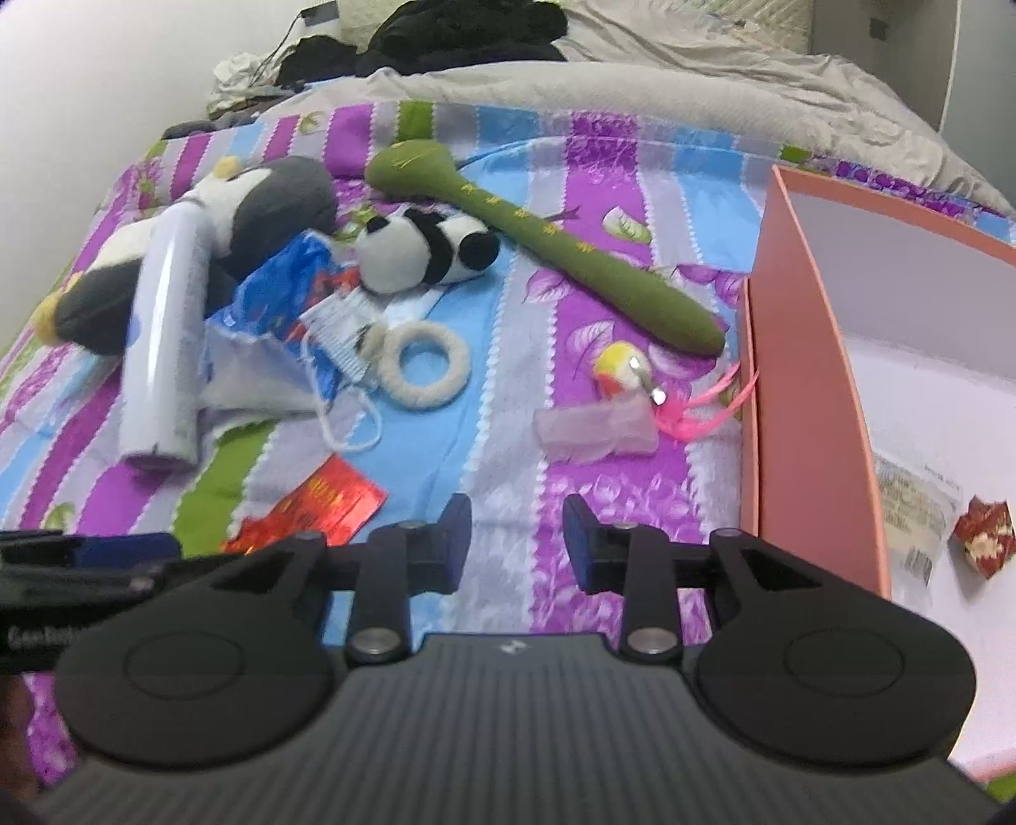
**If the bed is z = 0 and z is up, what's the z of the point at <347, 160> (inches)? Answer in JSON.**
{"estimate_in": 0.8}

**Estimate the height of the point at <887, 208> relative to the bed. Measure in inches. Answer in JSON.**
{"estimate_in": 4.0}

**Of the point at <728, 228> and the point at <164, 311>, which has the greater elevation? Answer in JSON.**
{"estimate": "point at <164, 311>"}

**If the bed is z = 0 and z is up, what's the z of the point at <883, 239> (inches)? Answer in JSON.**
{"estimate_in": 3.1}

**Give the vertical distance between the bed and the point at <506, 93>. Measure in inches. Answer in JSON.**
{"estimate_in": 2.8}

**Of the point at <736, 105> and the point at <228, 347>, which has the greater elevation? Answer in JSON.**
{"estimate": "point at <736, 105>"}

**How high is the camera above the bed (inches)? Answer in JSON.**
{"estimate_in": 8.1}

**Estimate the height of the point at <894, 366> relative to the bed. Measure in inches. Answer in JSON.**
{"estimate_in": 0.0}

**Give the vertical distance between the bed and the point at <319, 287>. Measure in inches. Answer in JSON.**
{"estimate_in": 1.2}

